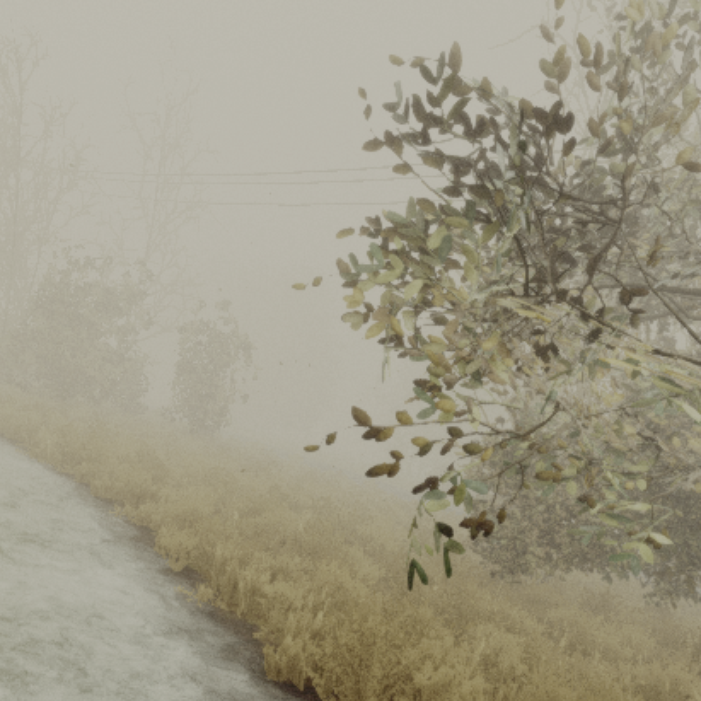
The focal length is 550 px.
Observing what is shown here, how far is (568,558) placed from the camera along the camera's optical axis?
9.02 metres

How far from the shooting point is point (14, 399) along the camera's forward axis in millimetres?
11963

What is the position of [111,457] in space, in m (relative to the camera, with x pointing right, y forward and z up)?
(-4.50, 9.66, -2.03)

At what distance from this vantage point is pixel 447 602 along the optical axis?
20.9 ft

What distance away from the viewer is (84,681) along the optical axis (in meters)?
3.43

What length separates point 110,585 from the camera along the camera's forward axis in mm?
5048

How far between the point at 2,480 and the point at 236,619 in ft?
16.6

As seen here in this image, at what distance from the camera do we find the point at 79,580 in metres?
4.98

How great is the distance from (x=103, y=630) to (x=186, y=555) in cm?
178

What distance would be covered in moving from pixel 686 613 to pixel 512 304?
1401cm

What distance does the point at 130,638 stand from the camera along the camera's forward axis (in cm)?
416

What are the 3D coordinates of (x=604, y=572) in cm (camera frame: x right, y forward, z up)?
(436, 987, -390)

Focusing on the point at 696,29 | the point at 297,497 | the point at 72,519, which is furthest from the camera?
the point at 297,497

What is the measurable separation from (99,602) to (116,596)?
24 cm

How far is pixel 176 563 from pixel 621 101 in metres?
5.82

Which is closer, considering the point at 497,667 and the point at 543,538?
the point at 497,667

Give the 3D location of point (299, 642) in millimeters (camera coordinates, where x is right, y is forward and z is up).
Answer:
(-415, 4202, -2355)

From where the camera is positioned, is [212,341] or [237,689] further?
[212,341]

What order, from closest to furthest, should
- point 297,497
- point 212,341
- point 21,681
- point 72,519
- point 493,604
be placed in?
point 21,681, point 493,604, point 72,519, point 297,497, point 212,341

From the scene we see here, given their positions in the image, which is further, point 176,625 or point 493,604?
point 493,604

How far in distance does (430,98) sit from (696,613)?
49.1 feet

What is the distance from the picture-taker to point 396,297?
3945mm
